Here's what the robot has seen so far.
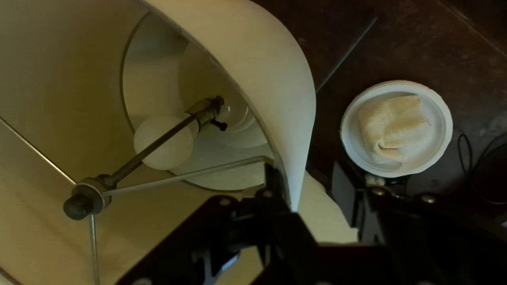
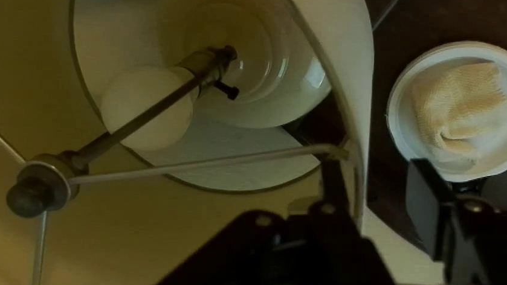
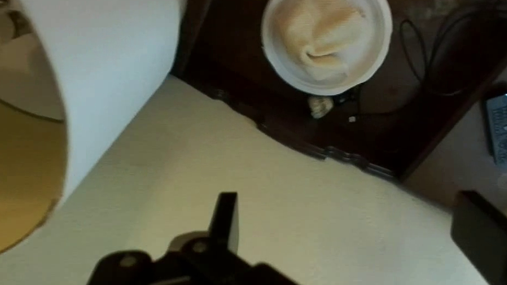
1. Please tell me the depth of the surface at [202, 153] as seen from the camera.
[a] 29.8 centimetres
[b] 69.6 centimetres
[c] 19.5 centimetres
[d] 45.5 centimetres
b
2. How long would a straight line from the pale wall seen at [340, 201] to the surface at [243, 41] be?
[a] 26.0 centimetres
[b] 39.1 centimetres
b
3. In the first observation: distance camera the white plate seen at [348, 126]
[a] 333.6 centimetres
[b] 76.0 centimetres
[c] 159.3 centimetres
b
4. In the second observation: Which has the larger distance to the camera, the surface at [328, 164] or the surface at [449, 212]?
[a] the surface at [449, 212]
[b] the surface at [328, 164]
b
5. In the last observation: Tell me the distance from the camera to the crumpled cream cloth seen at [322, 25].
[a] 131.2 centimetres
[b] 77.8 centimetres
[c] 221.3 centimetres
b
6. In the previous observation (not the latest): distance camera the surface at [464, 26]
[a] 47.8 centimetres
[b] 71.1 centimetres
b
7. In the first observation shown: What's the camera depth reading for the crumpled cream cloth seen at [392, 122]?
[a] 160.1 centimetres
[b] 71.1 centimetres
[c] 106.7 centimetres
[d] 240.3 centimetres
b
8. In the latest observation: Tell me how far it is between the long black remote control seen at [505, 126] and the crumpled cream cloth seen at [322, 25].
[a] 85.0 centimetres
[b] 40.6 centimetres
b
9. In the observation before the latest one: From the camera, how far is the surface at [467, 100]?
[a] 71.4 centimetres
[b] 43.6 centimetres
a
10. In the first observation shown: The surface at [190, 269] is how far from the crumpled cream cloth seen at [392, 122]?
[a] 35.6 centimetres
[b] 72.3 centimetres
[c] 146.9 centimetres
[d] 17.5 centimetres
b
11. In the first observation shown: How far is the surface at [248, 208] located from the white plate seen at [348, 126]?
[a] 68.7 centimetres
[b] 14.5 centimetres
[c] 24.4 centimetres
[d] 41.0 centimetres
a
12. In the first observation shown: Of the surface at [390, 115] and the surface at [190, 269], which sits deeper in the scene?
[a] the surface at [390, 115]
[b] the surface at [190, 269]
a
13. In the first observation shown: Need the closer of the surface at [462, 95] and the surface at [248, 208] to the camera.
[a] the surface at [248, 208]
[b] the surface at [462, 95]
a
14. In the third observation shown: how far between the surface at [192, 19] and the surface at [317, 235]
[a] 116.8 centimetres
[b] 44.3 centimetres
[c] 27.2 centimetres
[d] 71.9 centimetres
b
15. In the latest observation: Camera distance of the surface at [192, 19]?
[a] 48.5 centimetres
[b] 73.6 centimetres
b
